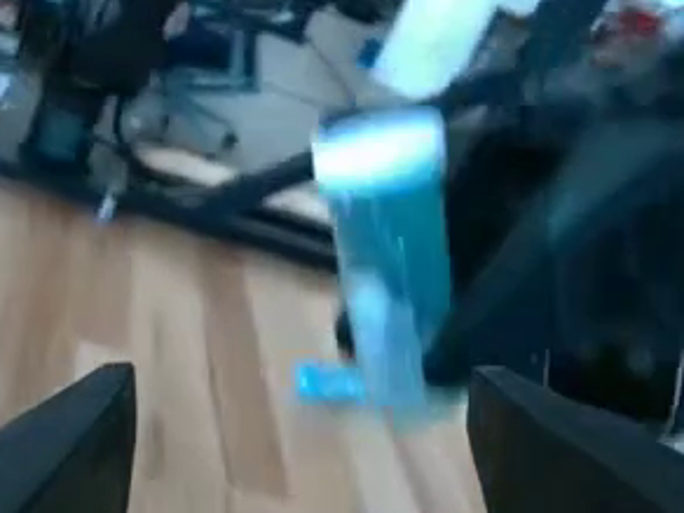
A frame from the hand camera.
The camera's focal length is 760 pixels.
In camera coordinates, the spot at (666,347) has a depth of 18.4 centimeters.
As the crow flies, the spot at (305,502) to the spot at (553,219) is 31.3 centimeters.
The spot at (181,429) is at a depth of 44.0 centimeters.
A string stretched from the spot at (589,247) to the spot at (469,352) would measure 3.5 centimeters.
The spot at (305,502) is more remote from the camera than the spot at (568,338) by 26.3 centimeters.
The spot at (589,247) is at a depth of 17.1 centimeters.
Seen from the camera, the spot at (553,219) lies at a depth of 16.9 centimeters.
